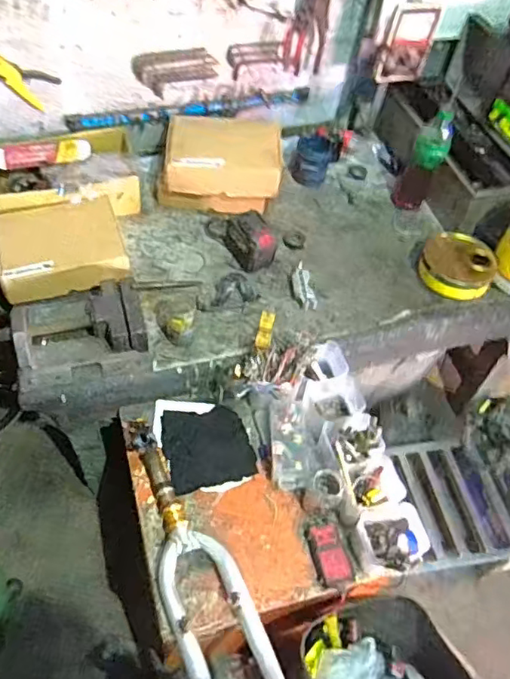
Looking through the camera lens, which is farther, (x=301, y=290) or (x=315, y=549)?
(x=301, y=290)

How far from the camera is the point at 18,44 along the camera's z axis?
3.911 feet

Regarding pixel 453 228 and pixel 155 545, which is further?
pixel 453 228

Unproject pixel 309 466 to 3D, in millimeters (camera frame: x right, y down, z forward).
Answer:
(102, 240, 1091)

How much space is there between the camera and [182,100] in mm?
1416

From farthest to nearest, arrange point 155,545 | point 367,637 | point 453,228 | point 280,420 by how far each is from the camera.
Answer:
point 453,228
point 367,637
point 280,420
point 155,545

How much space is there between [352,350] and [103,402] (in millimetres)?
540

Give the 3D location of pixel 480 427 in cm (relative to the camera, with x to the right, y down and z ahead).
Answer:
(68.5, 26.8, 179.0)

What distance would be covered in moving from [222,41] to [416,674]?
4.792 feet

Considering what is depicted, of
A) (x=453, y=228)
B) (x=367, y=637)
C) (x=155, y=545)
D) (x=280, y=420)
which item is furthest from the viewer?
(x=453, y=228)

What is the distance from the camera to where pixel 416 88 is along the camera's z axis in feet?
5.286

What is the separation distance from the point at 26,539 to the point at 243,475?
70.7 centimetres

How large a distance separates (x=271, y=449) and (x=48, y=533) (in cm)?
73.3

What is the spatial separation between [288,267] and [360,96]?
2.242 ft

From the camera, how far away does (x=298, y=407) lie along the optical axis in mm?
1154

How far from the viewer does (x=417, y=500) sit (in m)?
1.465

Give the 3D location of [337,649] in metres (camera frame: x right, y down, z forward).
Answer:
(0.162, 0.615, 1.156)

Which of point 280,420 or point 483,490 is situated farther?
point 483,490

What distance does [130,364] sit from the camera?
1.129 metres

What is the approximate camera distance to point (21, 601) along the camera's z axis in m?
1.334

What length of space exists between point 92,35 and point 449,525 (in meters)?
1.415

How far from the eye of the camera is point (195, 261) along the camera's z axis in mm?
1326

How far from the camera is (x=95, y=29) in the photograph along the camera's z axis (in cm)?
121.3
